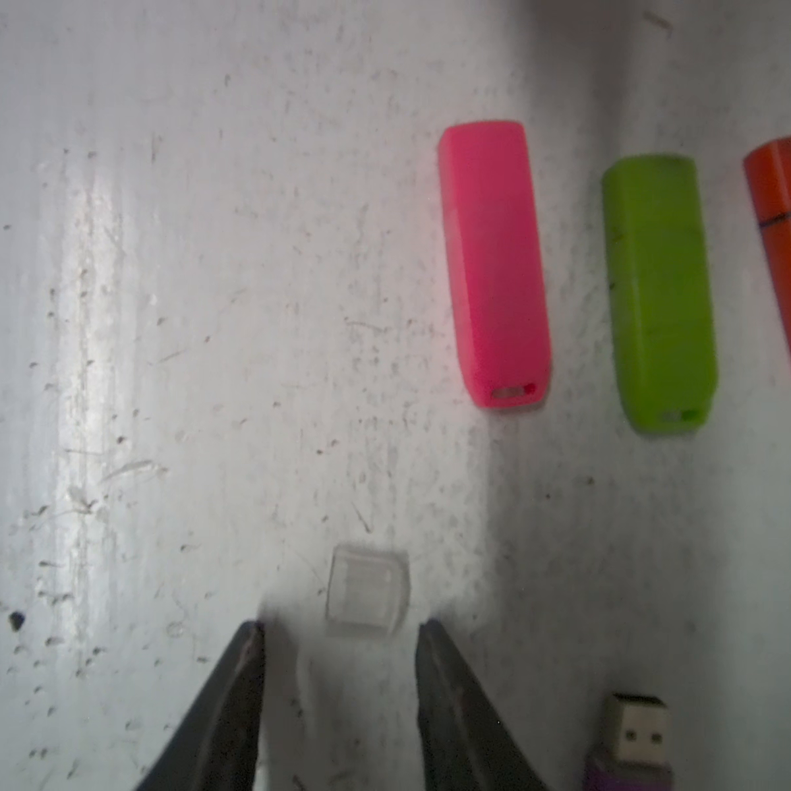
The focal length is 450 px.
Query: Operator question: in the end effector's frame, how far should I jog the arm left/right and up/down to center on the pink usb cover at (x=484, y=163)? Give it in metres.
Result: Right by 0.030 m and up by 0.086 m
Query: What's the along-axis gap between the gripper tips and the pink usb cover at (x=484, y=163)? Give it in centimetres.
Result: Roughly 4.4 cm
